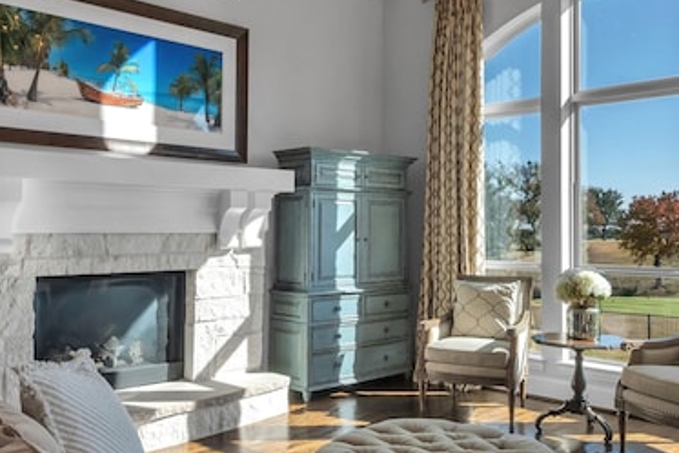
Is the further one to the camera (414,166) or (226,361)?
(414,166)

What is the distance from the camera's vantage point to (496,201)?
609cm

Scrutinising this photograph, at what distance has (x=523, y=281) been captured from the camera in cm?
523

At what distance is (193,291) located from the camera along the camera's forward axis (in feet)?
17.0

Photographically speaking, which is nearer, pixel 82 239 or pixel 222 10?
pixel 82 239

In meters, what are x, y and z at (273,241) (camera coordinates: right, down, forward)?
(-0.52, 0.12, 5.86)

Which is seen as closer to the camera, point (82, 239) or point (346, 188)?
point (82, 239)

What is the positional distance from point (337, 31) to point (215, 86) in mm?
1426

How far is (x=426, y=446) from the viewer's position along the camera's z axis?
9.42 feet

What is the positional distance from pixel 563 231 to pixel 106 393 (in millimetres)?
4048

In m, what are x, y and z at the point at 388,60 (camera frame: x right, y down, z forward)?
(0.47, -1.55, 6.73)

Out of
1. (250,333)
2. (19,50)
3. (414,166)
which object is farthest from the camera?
(414,166)

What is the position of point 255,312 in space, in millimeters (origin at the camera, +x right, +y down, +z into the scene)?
(-630, 651, 5519)

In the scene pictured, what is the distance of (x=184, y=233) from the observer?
5120 millimetres

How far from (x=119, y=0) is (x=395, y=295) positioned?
10.2ft

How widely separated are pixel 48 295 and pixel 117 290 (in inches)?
17.8

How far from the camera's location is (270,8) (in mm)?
5952

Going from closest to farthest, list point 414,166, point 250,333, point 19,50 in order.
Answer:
point 19,50 → point 250,333 → point 414,166

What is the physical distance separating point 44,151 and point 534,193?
3.63 metres

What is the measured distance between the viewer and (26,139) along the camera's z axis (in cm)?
460

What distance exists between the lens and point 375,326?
5975 millimetres

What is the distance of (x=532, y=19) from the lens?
5814 mm

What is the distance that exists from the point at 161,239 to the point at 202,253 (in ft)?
1.13
